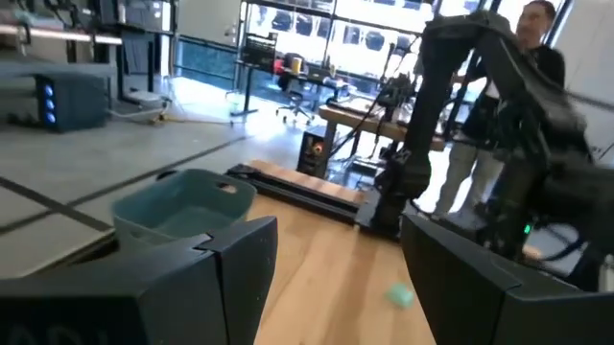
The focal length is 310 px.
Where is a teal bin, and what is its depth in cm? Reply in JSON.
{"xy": [197, 200], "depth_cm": 57.3}
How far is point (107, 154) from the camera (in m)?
2.685
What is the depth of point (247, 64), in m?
4.491
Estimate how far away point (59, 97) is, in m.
2.750
